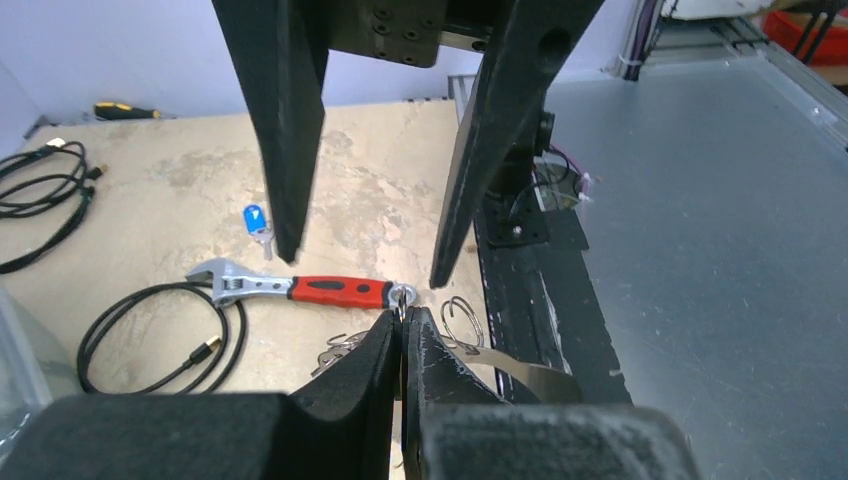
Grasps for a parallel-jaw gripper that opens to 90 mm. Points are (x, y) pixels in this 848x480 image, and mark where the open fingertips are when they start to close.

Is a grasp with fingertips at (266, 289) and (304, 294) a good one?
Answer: No

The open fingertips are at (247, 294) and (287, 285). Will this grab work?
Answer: No

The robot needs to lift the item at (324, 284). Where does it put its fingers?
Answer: [[274, 314], [294, 269]]

